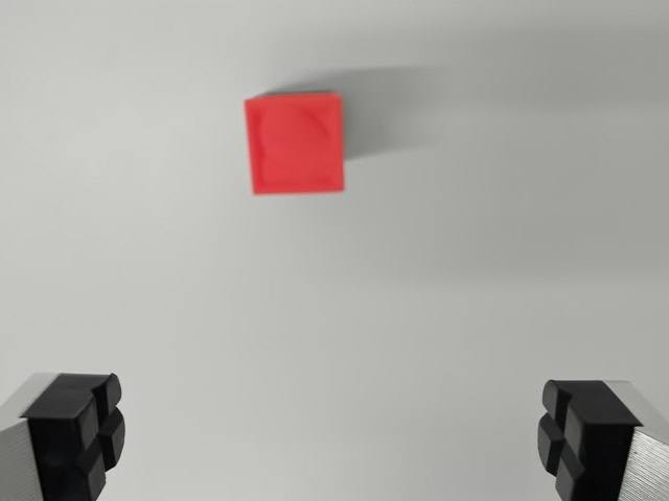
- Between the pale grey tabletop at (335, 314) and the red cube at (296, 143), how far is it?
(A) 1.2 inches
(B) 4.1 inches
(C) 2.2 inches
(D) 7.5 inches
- (D)
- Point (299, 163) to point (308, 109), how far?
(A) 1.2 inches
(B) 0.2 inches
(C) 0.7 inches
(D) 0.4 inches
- (A)
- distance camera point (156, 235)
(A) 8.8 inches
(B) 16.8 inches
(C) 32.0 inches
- (B)
